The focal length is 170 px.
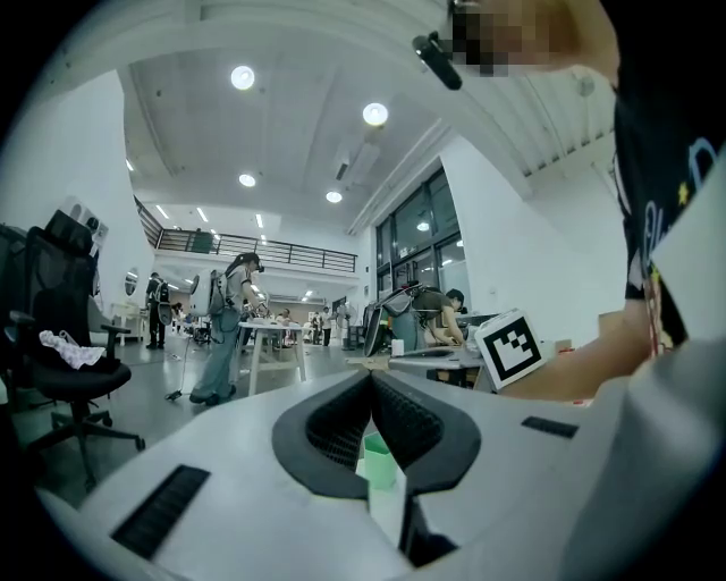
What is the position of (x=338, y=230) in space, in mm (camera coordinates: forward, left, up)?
(6696, 1100, 2354)

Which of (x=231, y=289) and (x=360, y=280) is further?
(x=360, y=280)

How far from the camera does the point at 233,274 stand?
136.6 cm

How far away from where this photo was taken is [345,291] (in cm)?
697.6

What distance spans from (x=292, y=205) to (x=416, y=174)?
4.594 m

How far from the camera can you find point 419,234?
14.222 ft

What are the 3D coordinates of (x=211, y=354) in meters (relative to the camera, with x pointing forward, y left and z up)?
(1.172, 1.382, -0.592)

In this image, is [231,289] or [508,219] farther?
[508,219]

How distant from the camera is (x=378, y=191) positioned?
189.48 inches

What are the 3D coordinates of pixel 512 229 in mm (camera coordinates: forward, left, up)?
(1947, -2105, 850)

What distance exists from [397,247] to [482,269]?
310.1 centimetres

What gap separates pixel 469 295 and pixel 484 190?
189.2cm

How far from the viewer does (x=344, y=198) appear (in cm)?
582.1

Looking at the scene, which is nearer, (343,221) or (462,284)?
(462,284)

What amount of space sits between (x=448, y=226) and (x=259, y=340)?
3936mm

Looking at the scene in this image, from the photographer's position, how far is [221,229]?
5900mm

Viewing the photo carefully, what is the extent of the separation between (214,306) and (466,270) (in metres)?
3.724

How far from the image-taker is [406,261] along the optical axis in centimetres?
458.3

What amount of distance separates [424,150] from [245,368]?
590.0cm

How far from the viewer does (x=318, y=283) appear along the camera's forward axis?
20.312ft

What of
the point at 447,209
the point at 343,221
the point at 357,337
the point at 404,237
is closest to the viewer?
the point at 447,209

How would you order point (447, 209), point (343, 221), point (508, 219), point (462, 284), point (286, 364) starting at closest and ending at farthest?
point (286, 364)
point (508, 219)
point (462, 284)
point (447, 209)
point (343, 221)

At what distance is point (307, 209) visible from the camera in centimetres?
611.4
